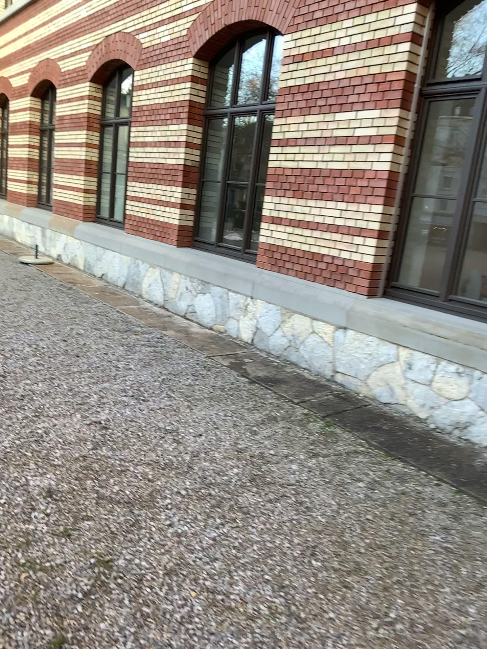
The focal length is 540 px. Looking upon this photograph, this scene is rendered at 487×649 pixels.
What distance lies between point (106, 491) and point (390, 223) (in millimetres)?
3164

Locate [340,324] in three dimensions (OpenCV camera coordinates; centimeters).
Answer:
(88, 6, 485)

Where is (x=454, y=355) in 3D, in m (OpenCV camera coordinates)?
(1.57, 0.28, 4.00)

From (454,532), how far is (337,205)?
3012 mm

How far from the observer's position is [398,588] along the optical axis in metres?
2.33

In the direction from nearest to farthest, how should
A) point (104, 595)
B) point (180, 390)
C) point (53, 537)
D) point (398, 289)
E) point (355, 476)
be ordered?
1. point (104, 595)
2. point (53, 537)
3. point (355, 476)
4. point (180, 390)
5. point (398, 289)

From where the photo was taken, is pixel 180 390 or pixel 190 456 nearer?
pixel 190 456

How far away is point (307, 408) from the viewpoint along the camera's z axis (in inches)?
167

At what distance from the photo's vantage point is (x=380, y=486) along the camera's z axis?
315 cm

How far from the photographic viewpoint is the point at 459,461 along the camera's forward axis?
11.6 ft

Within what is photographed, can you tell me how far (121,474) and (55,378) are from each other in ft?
5.20

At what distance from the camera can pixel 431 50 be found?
14.3 feet

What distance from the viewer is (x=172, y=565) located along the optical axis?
230cm

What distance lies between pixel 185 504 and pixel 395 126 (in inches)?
135

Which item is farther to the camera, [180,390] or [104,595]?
[180,390]

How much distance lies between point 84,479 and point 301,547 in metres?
1.20

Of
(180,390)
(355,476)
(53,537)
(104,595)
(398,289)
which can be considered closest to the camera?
(104,595)

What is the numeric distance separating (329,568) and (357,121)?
3.67 meters

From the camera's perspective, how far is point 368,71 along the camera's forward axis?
4566mm

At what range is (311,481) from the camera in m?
3.14

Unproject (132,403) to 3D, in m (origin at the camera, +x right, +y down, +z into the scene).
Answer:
(-0.81, 0.63, 3.95)

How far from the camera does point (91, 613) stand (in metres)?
2.00
